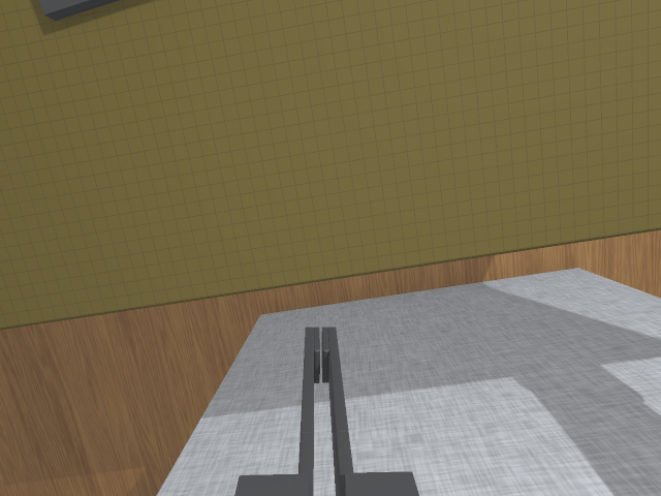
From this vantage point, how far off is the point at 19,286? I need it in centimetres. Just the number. 24.5
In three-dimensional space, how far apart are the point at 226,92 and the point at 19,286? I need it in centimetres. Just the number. 19.4
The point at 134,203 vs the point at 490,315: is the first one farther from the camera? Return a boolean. False
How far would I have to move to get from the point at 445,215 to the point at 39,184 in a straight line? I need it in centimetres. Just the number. 26.2
